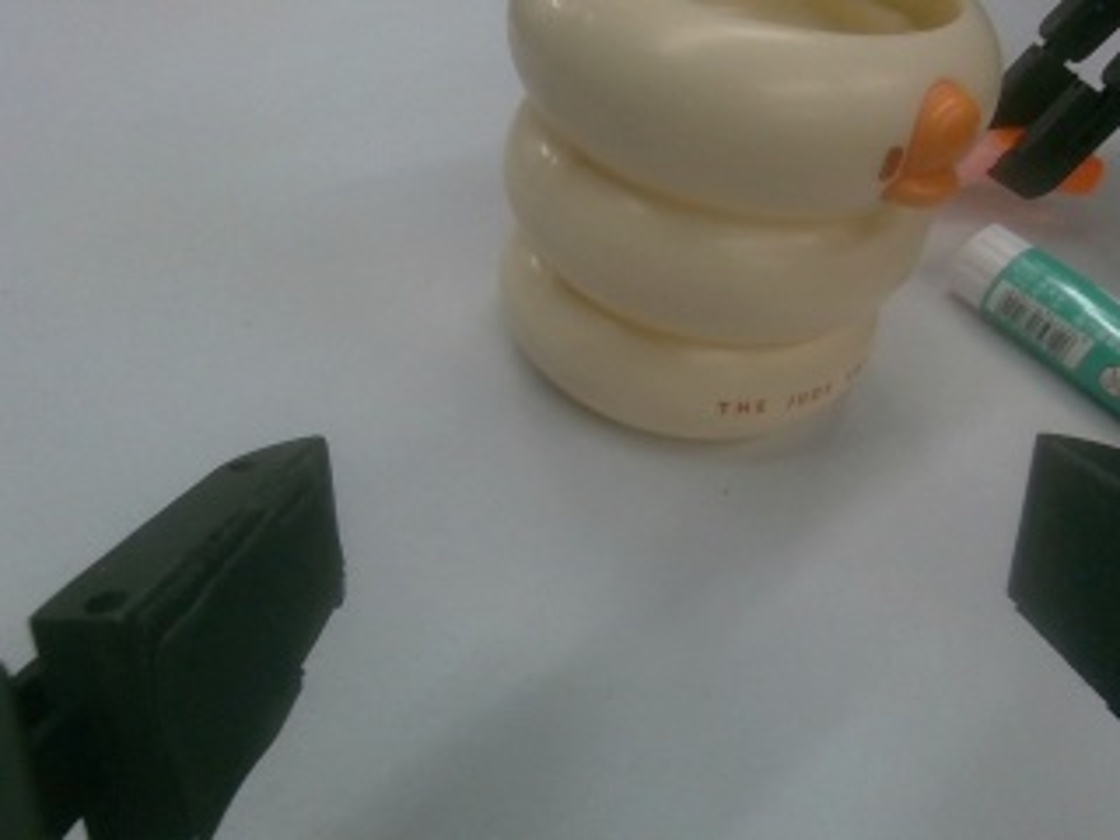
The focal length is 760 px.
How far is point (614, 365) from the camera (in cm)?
17.4
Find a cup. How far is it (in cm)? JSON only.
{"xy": [736, 211], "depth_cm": 14.2}
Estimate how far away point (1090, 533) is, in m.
0.08
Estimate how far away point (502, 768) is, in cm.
13.8
